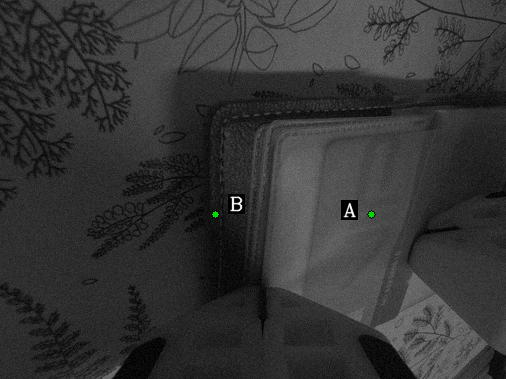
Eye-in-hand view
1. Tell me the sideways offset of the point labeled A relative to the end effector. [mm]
For the point labeled A: 36 mm to the right.
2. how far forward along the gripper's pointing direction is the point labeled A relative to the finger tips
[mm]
18 mm along the approach axis.
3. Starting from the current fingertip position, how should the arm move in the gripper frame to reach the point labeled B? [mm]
To get to the point labeled B: 12 mm to the left, 33 mm up and 2 mm back.
